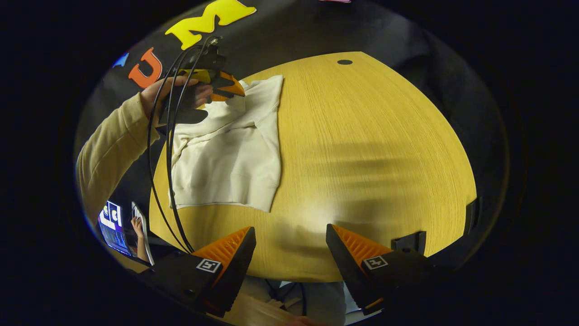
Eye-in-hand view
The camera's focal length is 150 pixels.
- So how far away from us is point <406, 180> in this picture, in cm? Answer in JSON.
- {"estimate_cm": 17}
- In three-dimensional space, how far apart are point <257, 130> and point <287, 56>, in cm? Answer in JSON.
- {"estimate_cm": 46}
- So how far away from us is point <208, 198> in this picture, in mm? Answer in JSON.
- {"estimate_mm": 289}
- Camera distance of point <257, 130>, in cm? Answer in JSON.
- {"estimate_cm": 31}
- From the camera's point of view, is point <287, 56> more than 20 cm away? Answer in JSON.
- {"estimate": true}
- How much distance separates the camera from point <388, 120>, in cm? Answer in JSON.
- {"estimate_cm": 22}
